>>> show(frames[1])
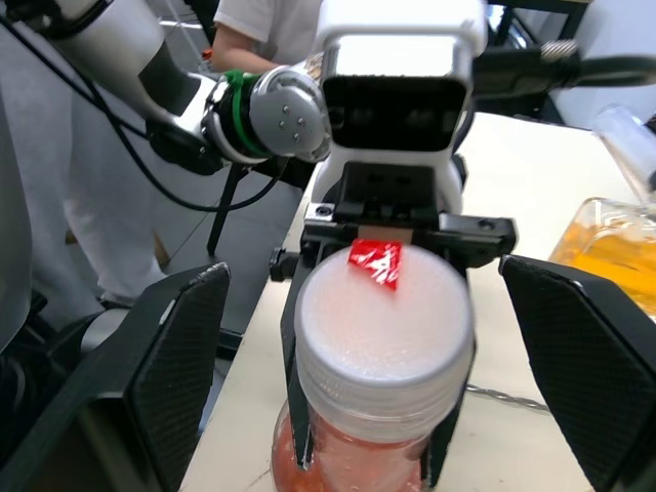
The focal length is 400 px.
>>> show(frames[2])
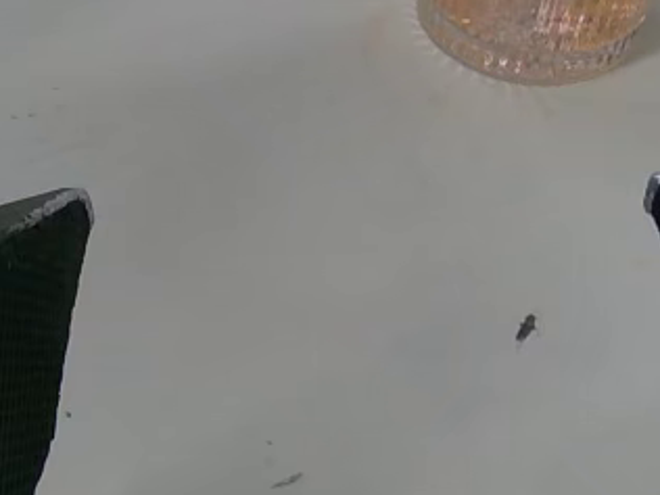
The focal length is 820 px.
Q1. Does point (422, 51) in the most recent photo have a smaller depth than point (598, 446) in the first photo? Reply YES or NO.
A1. NO

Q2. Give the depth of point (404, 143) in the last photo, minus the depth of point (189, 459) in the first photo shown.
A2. 143 millimetres

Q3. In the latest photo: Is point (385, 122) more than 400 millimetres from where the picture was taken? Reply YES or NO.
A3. NO

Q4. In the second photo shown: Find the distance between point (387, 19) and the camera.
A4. 248 millimetres

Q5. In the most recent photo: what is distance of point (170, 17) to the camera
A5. 244 millimetres

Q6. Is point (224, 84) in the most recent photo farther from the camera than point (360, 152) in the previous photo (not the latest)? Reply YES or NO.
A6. YES

